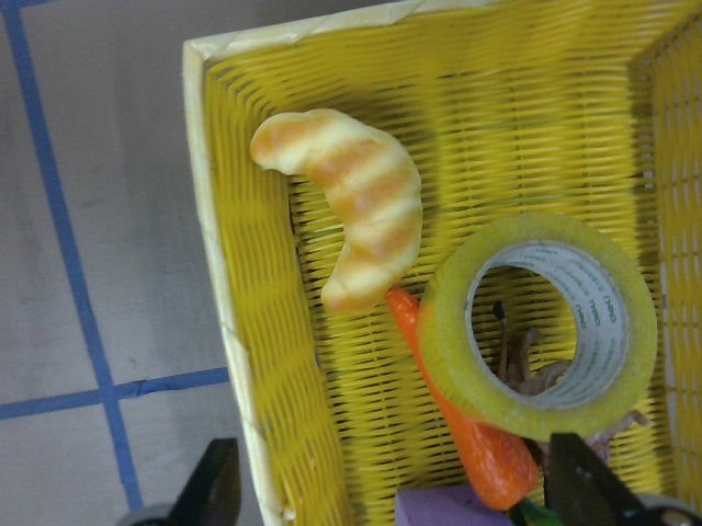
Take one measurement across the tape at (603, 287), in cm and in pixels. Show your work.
True size ~ 10.9 cm
Edges: (500, 427), (582, 223)
Apparent size = sqrt((582 - 500)**2 + (427 - 223)**2) = 220 px
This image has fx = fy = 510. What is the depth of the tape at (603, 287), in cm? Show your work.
Distance = focal length * true size / apparent size = 510 * 10.9 / 220 = 25.3 cm
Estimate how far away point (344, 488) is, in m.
0.32
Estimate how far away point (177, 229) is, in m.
0.30
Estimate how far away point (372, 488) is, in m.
0.32
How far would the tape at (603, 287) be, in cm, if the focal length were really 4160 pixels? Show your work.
Distance = focal length * true size / apparent size = 4160 * 10.9 / 220 = 206.1 cm
